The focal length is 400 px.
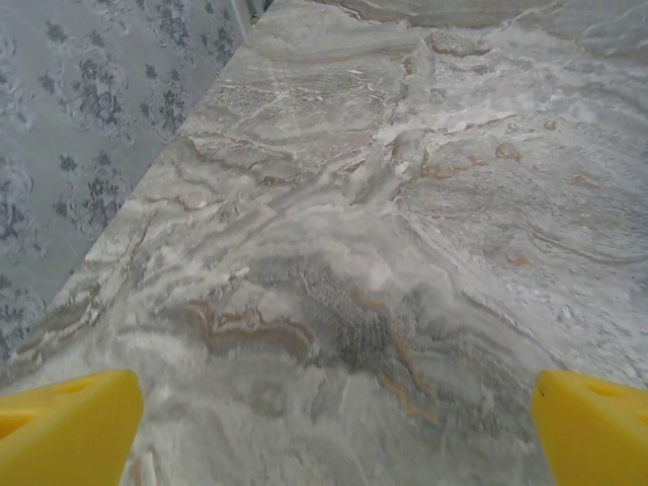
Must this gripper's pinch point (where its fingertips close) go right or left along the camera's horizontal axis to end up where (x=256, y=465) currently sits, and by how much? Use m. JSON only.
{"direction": "left", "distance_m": 0.030}

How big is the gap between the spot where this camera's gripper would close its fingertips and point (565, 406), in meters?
0.049

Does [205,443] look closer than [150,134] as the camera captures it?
Yes

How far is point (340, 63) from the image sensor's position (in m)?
0.316

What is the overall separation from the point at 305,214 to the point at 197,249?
0.065 m

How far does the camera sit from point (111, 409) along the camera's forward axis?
0.273ft

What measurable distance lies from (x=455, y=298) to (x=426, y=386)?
1.69 inches

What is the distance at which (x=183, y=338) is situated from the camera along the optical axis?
0.644 ft

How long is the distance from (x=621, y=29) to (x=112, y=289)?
0.374m

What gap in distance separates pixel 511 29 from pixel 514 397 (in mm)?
275

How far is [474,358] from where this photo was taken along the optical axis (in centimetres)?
16.5

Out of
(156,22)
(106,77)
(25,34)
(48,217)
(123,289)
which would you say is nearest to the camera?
(123,289)

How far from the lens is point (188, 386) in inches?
7.14

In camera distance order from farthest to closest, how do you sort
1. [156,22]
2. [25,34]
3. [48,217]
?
[156,22] > [48,217] > [25,34]

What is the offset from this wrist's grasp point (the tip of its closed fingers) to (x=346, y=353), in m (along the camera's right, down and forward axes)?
(0.007, 0.014, 0.084)

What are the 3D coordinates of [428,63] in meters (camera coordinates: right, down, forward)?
(0.074, -0.134, 0.294)

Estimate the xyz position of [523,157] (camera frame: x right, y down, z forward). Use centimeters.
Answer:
(11.1, -4.9, 22.4)

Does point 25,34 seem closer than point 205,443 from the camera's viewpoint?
No

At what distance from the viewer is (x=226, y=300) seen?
0.673ft

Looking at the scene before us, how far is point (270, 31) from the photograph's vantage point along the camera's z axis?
0.371m

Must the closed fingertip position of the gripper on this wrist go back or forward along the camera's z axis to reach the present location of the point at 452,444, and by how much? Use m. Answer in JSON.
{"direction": "forward", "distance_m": 0.056}

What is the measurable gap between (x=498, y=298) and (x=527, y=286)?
15mm

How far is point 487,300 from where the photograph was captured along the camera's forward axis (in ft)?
0.587

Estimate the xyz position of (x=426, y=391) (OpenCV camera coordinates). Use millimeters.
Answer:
(40, 60, 161)

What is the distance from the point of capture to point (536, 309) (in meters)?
0.172

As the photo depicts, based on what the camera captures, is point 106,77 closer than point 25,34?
No
